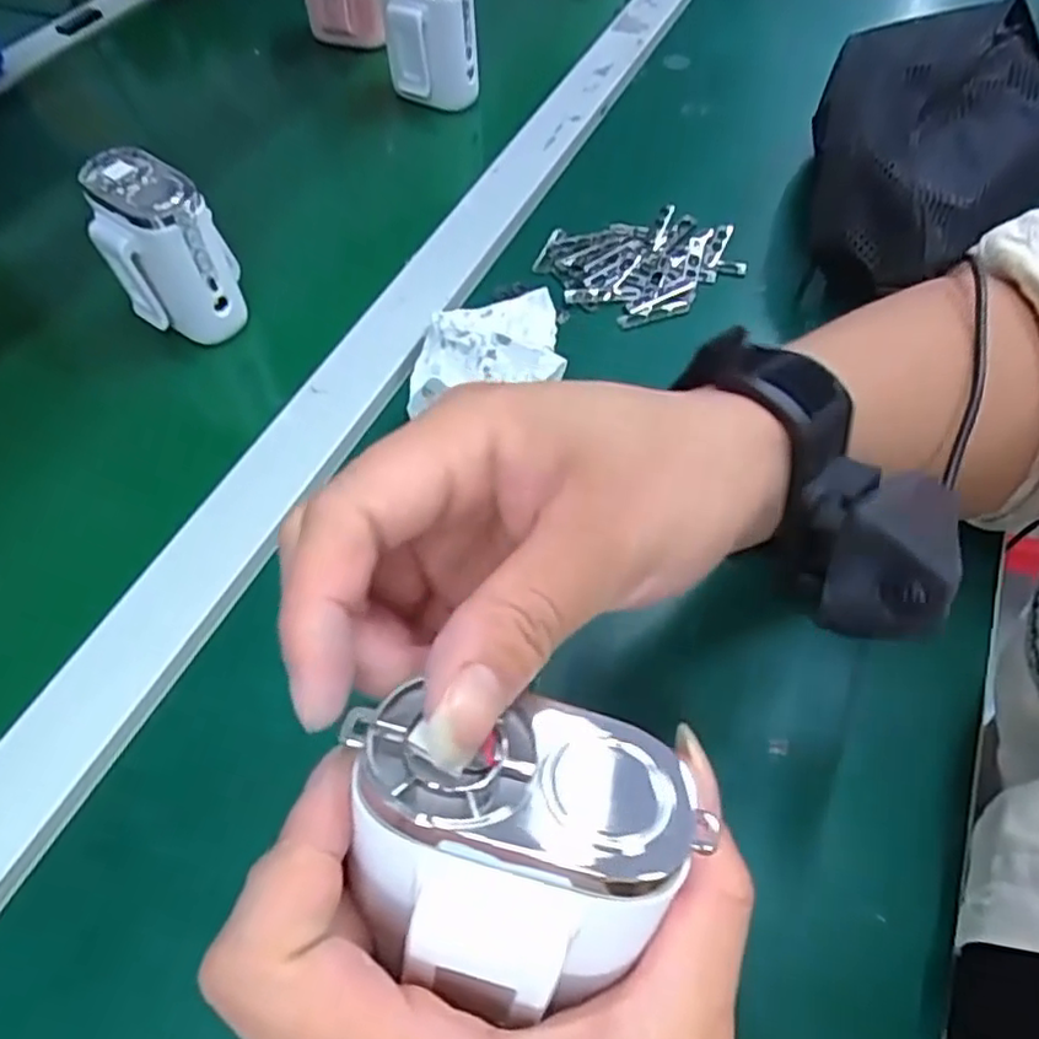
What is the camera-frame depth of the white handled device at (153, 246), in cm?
40.2
